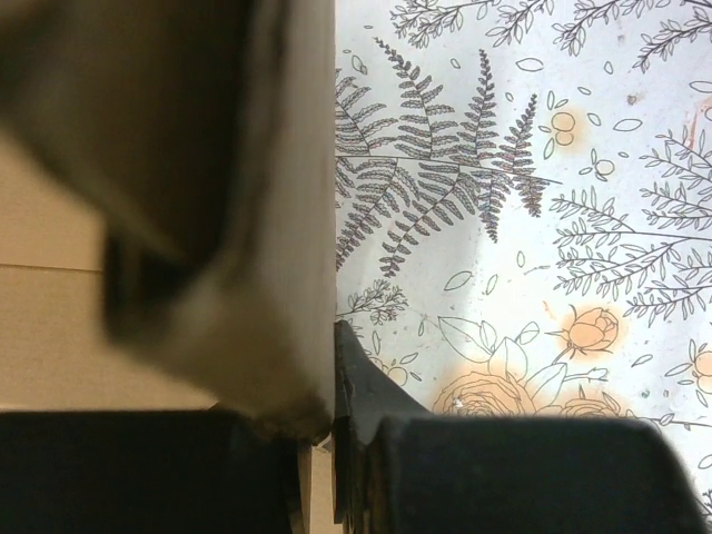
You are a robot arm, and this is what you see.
- distance from camera to point (605, 213): 7.7 inches
- direct distance point (78, 330)–point (492, 264): 6.8 inches
- range point (94, 502) to point (73, 324): 7.7 inches
- depth at point (277, 501): 2.1 inches
- point (704, 236) distance to camera: 7.6 inches
